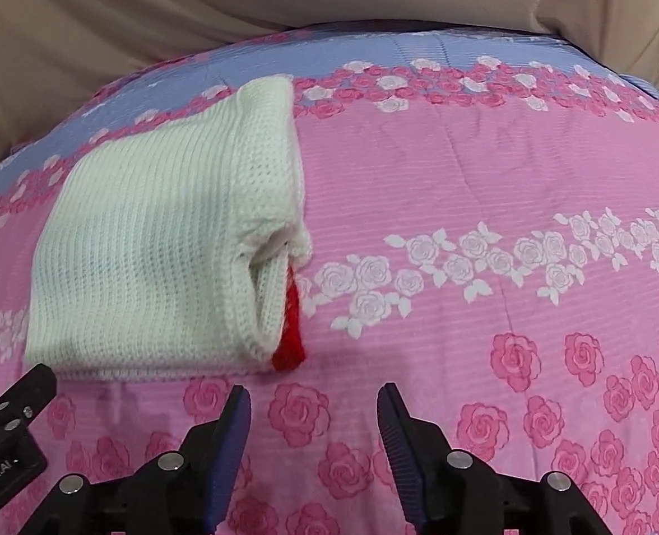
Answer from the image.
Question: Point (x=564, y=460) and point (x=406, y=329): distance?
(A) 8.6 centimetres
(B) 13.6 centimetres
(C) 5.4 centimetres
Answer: B

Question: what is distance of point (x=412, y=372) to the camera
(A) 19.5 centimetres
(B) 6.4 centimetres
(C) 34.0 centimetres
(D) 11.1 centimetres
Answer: A

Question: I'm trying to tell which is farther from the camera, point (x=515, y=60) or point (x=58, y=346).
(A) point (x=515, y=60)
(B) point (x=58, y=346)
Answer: A

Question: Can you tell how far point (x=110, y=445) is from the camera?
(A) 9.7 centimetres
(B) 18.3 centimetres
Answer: B

